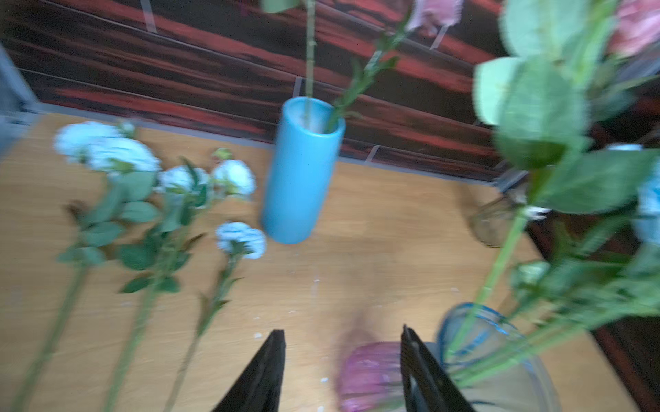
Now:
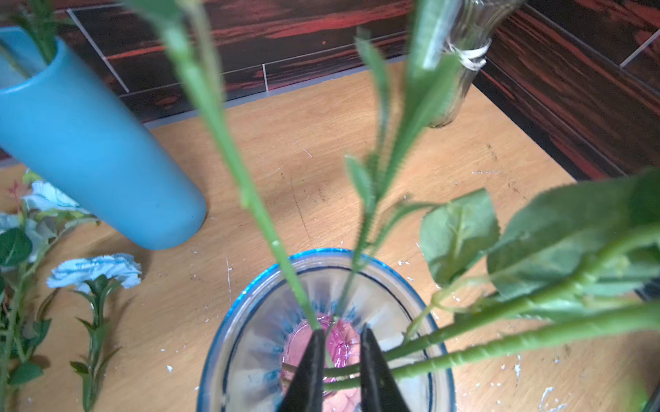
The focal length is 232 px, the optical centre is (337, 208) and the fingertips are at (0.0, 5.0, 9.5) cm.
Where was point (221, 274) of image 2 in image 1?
[309, 281]
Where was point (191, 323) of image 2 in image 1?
[280, 308]
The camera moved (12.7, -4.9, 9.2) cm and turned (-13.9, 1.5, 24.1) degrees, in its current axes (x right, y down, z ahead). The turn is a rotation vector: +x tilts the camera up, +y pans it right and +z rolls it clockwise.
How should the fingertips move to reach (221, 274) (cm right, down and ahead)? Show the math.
Match in image 1: (309, 281)
Lens distortion: small
Without the rotation = (309, 281) rotated by (13.9, -1.5, -24.1) degrees = (324, 230)
Shift in x = 324 − 221 = 103 px
Pixels from centre = 324 − 337 = -13 px
Depth = (focal length × move right − pixels from centre × move ahead) / shift = (232 × 12.7 − (-13) × 9.2) / 103 = (2946.4 − (-119.6)) / 103 = 3066 / 103 = 29.8 cm
Right of the camera ≈ -15.0 cm
Down from the camera ≈ 8.0 cm
Offset = (right, down, depth) − fingertips = (-15.0, 8.0, 29.8) − (0.0, 5.0, 9.5) = (-15.0, 3.0, 20.3) cm
Between the fingers? no
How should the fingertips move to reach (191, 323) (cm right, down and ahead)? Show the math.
Match in image 1: (280, 308)
Lens distortion: small
Without the rotation = (280, 308) rotated by (13.9, -1.5, -24.1) degrees = (310, 262)
Shift in x = 310 − 191 = 119 px
Pixels from centre = 310 − 337 = -27 px
Depth = (focal length × move right − pixels from centre × move ahead) / shift = (232 × 12.7 − (-27) × 9.2) / 119 = (2946.4 − (-248.4)) / 119 = 3194.8 / 119 = 26.8 cm
Right of the camera ≈ -17.0 cm
Down from the camera ≈ 12.6 cm
Offset = (right, down, depth) − fingertips = (-17.0, 12.6, 26.8) − (0.0, 5.0, 9.5) = (-17.0, 7.6, 17.3) cm
Between the fingers? no
